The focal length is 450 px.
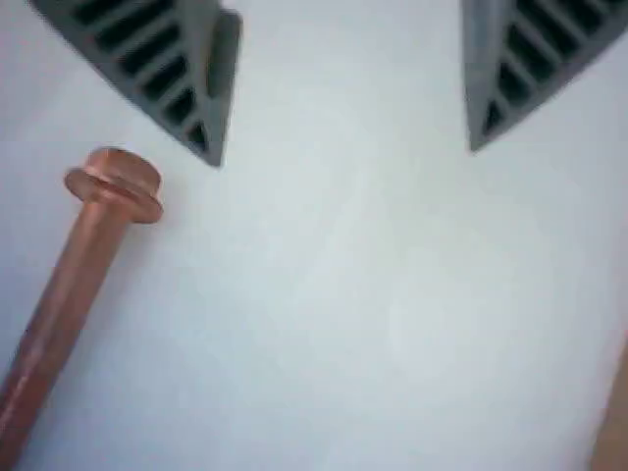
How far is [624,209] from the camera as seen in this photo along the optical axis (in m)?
0.190
